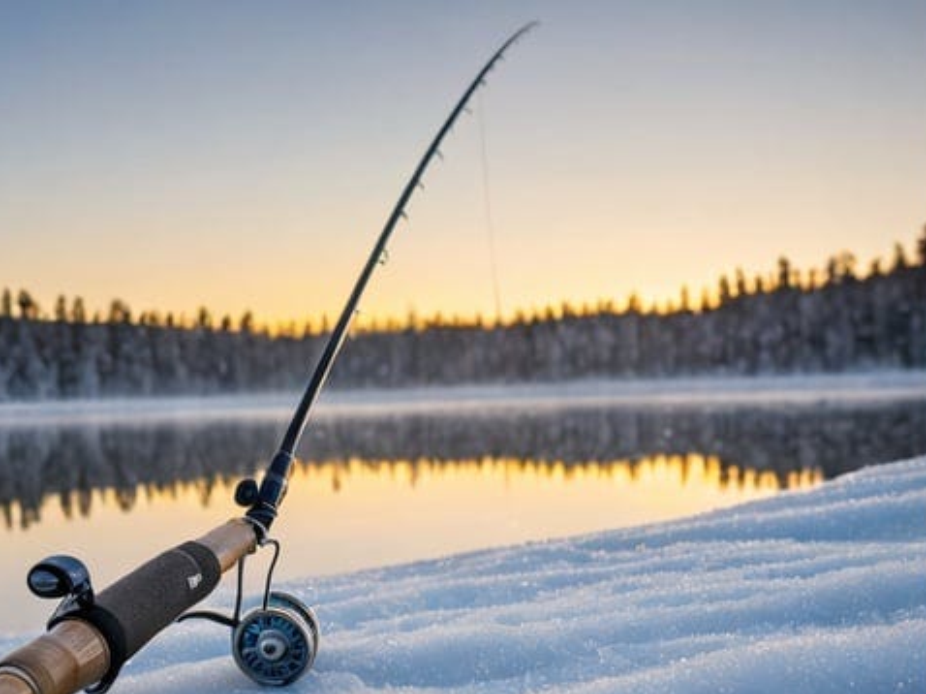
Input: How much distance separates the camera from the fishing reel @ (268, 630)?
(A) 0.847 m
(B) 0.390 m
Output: A
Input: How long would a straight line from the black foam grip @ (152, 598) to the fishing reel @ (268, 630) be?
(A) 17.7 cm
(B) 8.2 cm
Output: B
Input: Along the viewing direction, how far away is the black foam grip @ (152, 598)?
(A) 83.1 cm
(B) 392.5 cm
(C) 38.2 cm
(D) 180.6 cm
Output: A
